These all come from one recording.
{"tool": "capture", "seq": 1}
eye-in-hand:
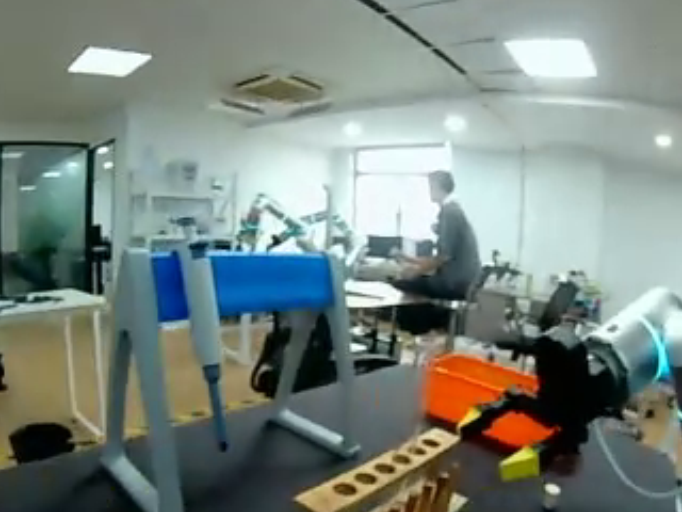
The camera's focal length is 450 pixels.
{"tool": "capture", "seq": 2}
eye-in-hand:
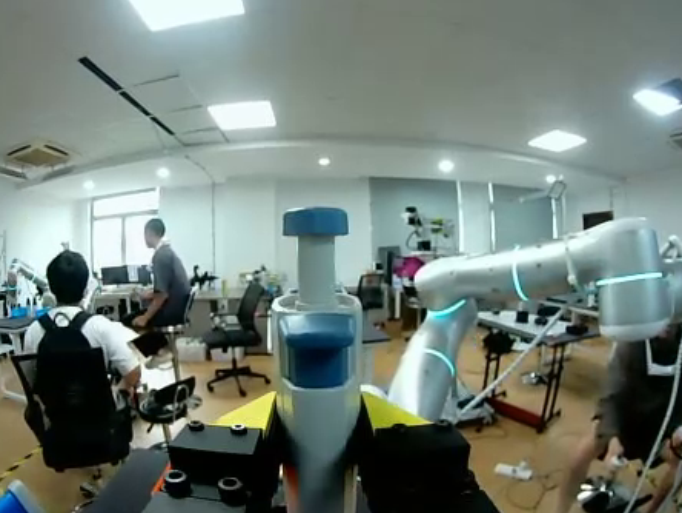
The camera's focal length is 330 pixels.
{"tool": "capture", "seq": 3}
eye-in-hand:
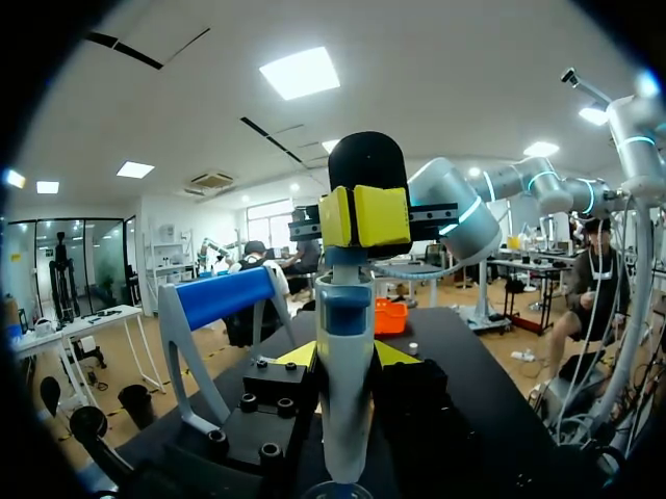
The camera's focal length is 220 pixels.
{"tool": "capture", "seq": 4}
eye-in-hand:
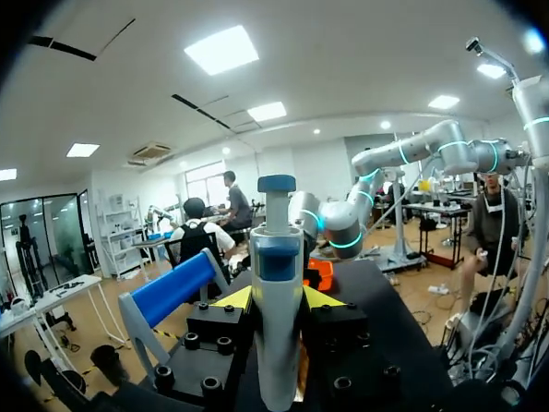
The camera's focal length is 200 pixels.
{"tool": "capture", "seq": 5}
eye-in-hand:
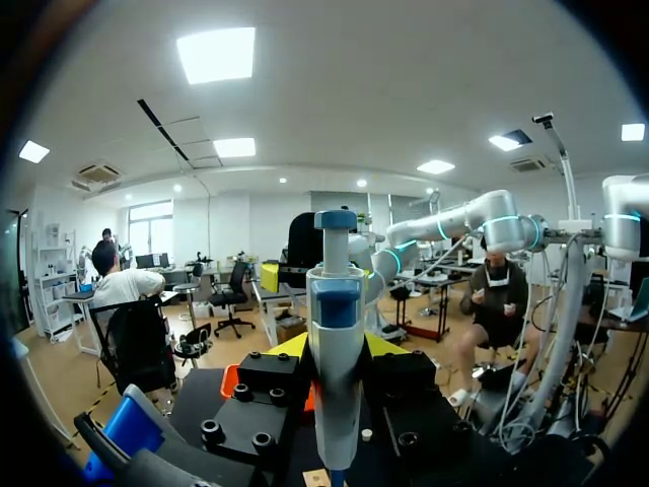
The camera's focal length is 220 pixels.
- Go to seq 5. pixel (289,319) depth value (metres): 2.41
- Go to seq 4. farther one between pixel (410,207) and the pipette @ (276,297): pixel (410,207)
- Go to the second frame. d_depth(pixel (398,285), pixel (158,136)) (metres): 1.97
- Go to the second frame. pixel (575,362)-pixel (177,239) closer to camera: pixel (575,362)
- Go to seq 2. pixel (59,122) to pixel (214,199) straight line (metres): 3.18
